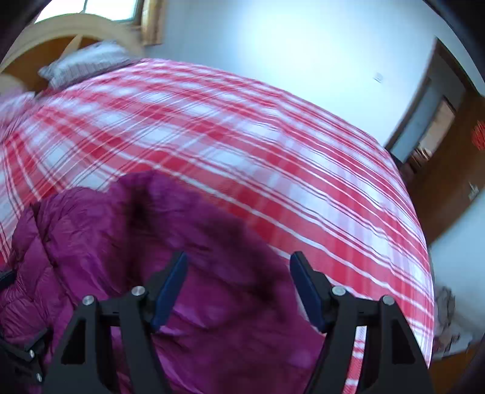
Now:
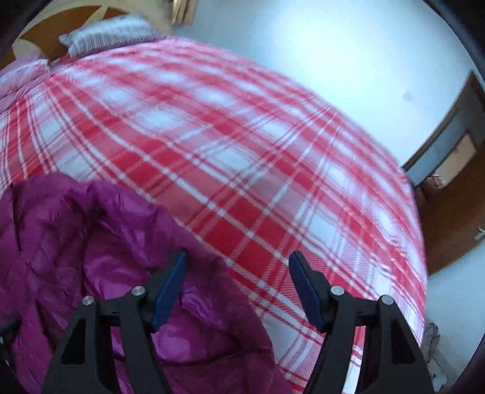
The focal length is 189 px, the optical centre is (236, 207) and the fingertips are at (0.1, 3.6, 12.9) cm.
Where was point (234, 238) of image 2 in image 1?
[244, 215]
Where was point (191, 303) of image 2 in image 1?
[221, 270]
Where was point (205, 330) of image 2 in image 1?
[234, 293]
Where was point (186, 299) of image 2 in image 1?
[216, 268]
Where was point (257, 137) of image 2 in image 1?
[245, 137]
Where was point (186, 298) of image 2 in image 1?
[216, 267]
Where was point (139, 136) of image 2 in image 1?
[145, 151]
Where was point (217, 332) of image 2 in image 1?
[245, 293]
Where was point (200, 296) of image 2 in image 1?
[229, 262]
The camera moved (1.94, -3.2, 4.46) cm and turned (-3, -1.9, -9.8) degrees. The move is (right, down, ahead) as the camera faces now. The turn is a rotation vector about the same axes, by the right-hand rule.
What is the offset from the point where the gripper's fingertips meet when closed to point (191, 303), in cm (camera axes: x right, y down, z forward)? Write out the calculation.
Match in image 1: (221, 270)
Lens distortion: too large to triangulate
Estimated depth ~ 13.8 cm
Right of the camera ~ -3.7 cm
Down from the camera ~ 7.9 cm
Offset = (right, down, depth) - fingertips = (-3.7, 7.9, 13.8) - (0.1, 3.6, 12.9) = (-3.8, 4.3, 0.9) cm
Would the fingertips close on that exact spot? no
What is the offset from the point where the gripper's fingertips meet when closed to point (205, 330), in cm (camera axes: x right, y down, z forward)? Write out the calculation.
Match in image 1: (234, 293)
Lens distortion: too large to triangulate
Estimated depth ~ 13.4 cm
Right of the camera ~ -2.6 cm
Down from the camera ~ 10.5 cm
Offset = (right, down, depth) - fingertips = (-2.6, 10.5, 13.4) - (0.1, 3.6, 12.9) = (-2.7, 6.9, 0.5) cm
Would the fingertips close on that exact spot? no
